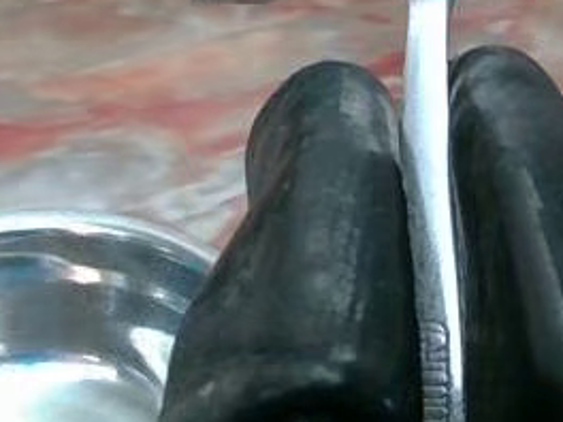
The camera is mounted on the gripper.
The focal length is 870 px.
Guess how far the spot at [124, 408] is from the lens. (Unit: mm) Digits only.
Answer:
242
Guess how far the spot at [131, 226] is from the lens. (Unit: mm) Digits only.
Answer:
255
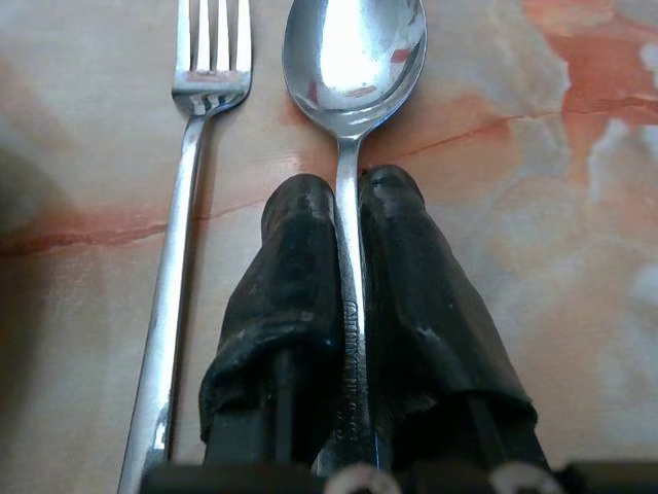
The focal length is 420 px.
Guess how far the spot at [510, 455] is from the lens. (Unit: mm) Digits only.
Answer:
83
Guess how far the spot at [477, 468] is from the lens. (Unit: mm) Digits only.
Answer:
77
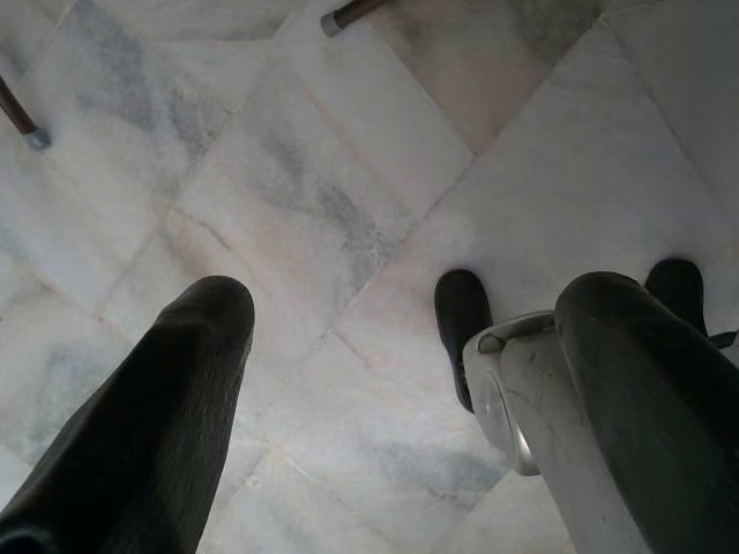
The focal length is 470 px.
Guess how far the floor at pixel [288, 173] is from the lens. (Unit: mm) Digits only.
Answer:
598
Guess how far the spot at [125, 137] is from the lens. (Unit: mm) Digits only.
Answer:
607
